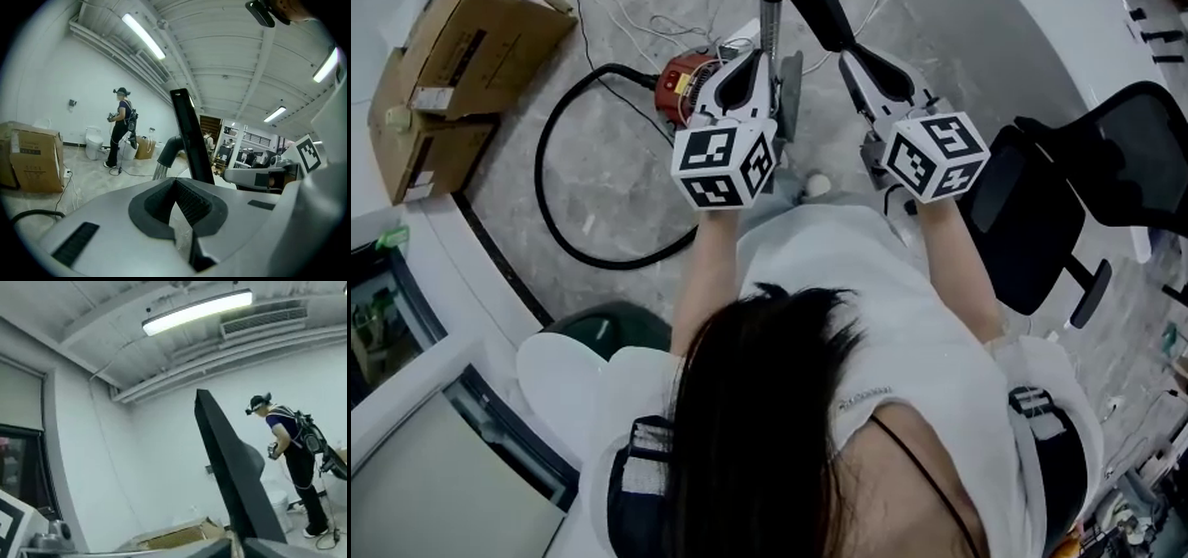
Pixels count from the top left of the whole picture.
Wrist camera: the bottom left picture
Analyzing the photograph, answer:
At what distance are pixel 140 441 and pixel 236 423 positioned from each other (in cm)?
162.1

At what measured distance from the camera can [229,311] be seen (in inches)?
85.68

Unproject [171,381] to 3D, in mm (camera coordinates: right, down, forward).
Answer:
(-47, -572, 2852)

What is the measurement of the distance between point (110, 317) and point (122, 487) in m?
1.91

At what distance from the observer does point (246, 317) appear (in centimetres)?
211.0

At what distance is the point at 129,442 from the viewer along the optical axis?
9.680 ft

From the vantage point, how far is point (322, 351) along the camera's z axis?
2352 mm

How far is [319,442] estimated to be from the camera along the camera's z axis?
45.31 inches

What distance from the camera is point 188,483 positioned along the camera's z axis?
266.8 centimetres

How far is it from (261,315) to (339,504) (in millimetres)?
2709

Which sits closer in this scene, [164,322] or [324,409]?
[164,322]

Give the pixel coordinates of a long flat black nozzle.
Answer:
[227,461]

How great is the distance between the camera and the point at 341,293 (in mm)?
1555

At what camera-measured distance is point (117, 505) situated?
207.0cm

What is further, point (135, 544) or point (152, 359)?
point (152, 359)

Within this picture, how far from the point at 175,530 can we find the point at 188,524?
0.323 feet

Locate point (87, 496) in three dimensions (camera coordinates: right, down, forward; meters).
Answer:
(-0.906, 0.729, 1.773)

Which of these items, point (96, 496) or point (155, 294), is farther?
point (96, 496)
